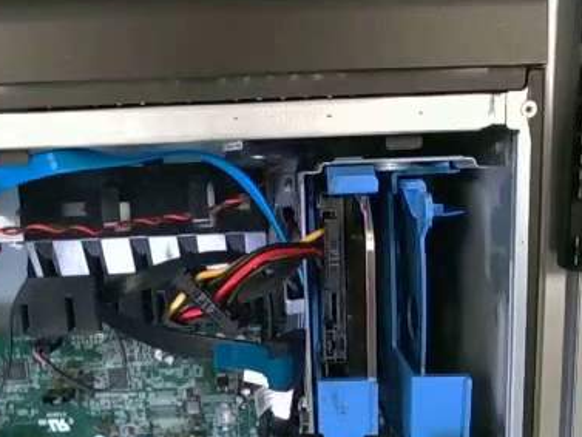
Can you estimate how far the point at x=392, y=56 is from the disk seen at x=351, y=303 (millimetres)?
83 millimetres.
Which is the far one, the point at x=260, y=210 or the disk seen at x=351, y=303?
The point at x=260, y=210.
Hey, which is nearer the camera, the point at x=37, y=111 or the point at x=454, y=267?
The point at x=37, y=111.
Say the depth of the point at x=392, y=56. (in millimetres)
187 millimetres.
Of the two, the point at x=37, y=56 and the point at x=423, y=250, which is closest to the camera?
The point at x=37, y=56.
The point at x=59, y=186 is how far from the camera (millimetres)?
257 millimetres.
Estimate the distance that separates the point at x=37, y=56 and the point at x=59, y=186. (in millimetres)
81 millimetres.
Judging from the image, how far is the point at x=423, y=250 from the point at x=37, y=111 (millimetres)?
143 millimetres.
